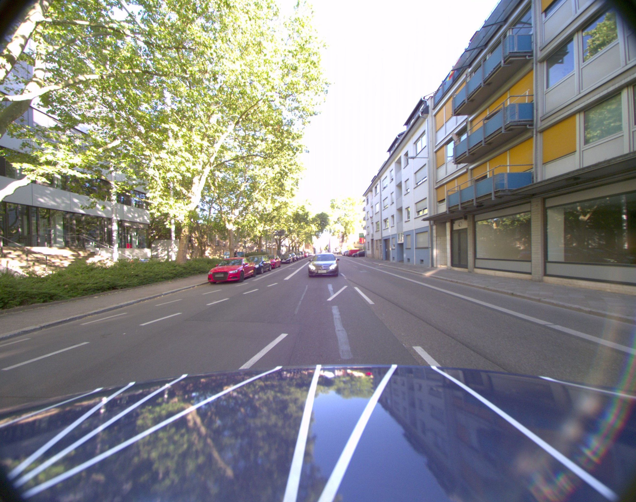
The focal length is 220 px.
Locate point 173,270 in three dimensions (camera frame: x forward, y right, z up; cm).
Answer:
(1326, -867, -103)

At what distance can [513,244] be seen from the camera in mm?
12777

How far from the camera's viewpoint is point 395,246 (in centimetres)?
2734

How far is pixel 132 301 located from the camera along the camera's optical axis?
8.39 metres

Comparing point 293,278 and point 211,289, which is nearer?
point 211,289

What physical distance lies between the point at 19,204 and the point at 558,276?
103 ft

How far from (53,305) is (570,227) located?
2377 cm

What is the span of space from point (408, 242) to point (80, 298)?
2322 cm

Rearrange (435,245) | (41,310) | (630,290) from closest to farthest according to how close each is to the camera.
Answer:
1. (630,290)
2. (41,310)
3. (435,245)

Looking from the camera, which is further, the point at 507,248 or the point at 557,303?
the point at 507,248

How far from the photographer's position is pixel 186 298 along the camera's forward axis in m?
9.05

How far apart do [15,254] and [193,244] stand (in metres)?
29.8

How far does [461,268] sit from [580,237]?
627cm

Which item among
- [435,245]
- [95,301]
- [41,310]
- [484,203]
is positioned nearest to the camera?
[41,310]

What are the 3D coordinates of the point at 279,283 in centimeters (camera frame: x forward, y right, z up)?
(1240, -222, -165)

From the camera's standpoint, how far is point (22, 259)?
39.4ft

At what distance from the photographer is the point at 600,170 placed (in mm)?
6161

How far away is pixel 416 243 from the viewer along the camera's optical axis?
20.7m

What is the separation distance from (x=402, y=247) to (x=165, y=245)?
36.8 meters

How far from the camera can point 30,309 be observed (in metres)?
6.72

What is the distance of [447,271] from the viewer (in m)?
15.2

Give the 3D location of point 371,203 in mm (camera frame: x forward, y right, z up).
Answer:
(39886, 9273, 8999)

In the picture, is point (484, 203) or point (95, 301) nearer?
point (95, 301)
